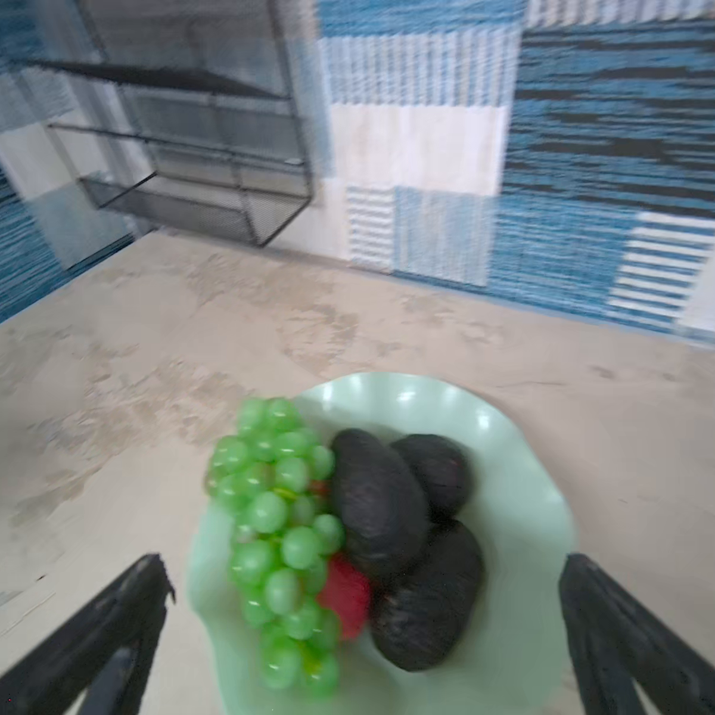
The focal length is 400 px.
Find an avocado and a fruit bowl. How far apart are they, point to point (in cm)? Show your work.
Avocado: at (419, 612), depth ≈ 22.1 cm
Fruit bowl: at (503, 668), depth ≈ 20.7 cm
Difference in the image plane ≈ 4.5 cm
Depth difference = 22.1 − 20.7 = 1.4 cm
Straight-line distance = √(difference in the image plane² + depth difference²) = √(4.5² + 1.4²) = 4.7 cm
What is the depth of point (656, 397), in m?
0.37
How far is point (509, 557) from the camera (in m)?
0.26
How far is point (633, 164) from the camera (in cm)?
38.3
